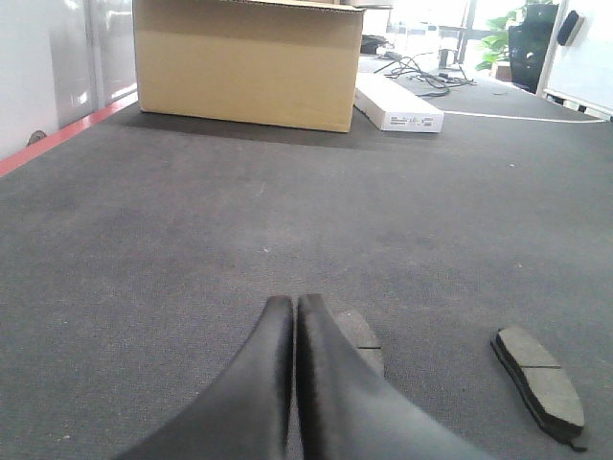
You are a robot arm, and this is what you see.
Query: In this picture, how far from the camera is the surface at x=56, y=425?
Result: 29.3 cm from the camera.
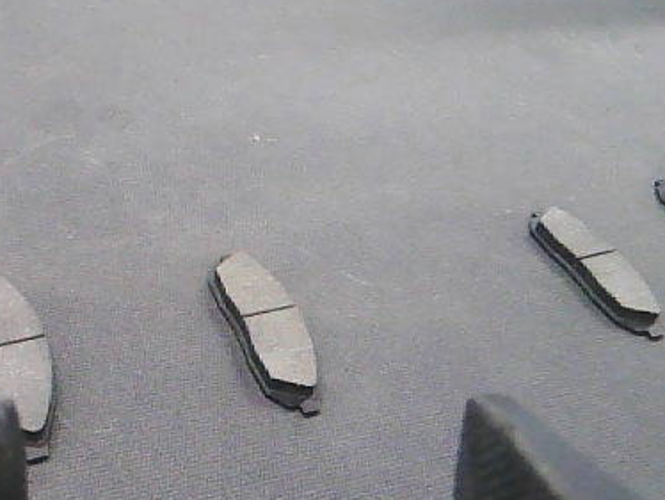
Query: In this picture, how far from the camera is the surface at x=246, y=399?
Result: 43.9 cm from the camera.
